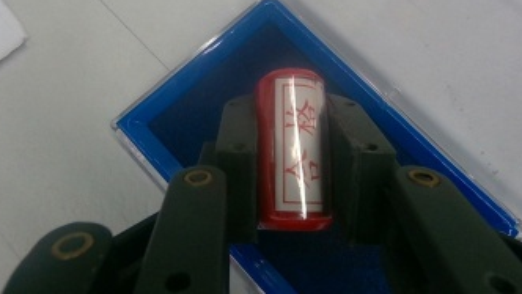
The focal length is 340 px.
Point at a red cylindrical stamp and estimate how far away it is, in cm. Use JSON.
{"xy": [290, 96], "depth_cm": 9.0}
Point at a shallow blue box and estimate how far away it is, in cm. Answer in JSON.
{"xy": [297, 261], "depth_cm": 12.0}
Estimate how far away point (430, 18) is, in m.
0.164
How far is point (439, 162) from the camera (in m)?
0.128
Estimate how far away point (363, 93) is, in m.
0.135
